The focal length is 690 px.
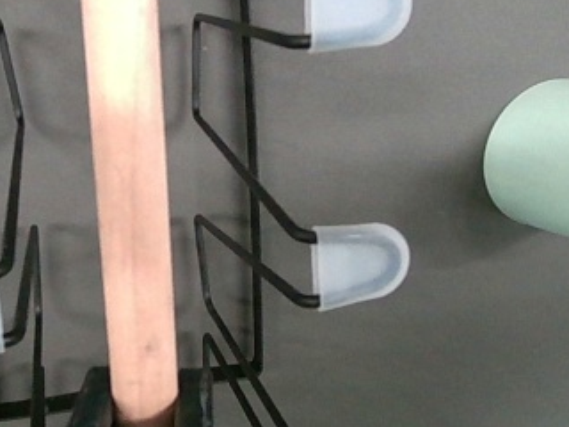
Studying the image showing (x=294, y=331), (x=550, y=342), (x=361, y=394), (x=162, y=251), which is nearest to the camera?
(x=162, y=251)

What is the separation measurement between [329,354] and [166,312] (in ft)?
0.774

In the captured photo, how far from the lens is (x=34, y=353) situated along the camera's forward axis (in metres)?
0.311

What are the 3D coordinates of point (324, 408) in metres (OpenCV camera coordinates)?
(0.020, 0.101, 0.371)

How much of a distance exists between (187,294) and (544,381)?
21.4cm

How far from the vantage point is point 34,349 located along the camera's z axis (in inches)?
12.22

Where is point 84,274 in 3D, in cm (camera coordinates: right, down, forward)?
(-9.2, 2.8, 31.1)

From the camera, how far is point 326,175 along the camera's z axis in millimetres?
334

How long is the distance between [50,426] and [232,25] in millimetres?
206

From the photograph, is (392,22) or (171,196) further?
(171,196)

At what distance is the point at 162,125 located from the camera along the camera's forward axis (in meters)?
0.129

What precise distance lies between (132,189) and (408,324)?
0.880 ft

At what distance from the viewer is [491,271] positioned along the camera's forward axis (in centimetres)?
37.8

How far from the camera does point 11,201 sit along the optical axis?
288 mm

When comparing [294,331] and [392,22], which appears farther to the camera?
[294,331]

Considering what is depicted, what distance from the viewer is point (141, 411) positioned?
0.140 metres

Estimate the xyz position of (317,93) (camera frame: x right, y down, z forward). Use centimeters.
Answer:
(1.4, -5.6, 32.1)

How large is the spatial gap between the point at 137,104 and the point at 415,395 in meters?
0.303

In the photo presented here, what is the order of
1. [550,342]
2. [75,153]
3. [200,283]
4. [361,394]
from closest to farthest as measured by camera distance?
1. [75,153]
2. [200,283]
3. [361,394]
4. [550,342]

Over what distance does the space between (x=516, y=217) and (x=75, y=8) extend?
235 millimetres

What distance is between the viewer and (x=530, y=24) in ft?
1.131

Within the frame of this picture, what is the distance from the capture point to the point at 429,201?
0.355 m

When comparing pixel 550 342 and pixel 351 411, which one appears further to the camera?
pixel 550 342
